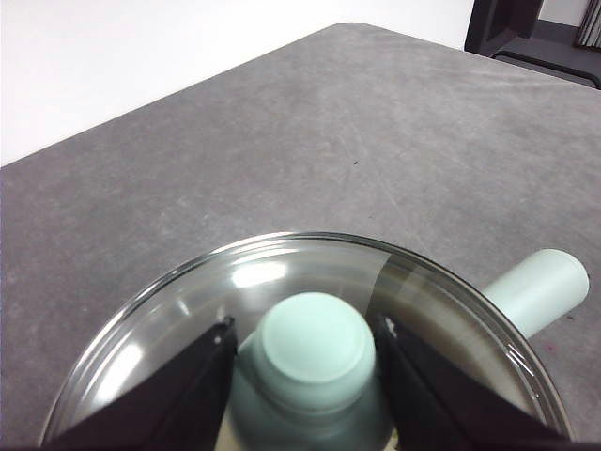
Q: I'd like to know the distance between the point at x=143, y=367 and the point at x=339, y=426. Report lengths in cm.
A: I'd say 8.3 cm.
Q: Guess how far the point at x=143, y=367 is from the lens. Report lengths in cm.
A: The camera is 15.5 cm from the point at x=143, y=367.
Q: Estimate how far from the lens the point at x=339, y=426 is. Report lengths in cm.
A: Maybe 10.7 cm.
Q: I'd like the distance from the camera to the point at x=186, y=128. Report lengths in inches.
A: About 20.8 in.
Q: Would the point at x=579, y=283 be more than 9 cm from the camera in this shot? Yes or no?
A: yes
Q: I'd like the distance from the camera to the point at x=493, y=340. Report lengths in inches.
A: I'd say 6.3 in.
